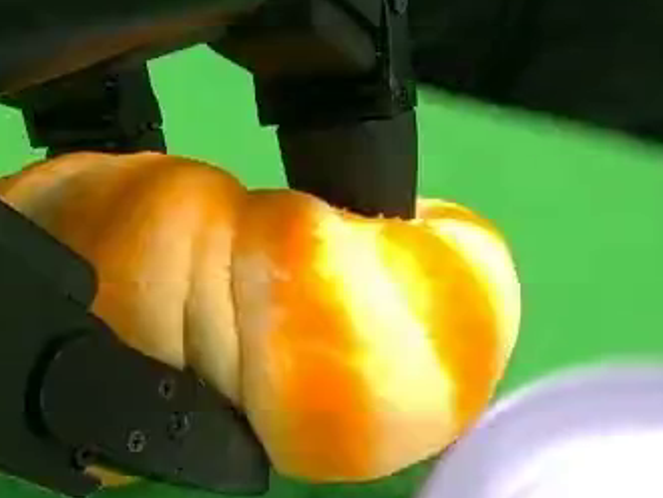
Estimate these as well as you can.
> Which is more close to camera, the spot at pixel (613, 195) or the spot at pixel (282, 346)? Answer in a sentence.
The nearer one is the spot at pixel (282, 346).
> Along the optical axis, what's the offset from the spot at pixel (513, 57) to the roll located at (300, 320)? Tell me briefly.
-69.2 centimetres, approximately.
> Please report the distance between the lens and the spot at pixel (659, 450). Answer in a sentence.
It's 22.6 centimetres away.
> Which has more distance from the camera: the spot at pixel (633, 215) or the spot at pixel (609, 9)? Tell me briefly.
Farther: the spot at pixel (609, 9)
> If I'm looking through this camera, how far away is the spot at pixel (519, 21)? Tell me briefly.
Around 79.4 centimetres.
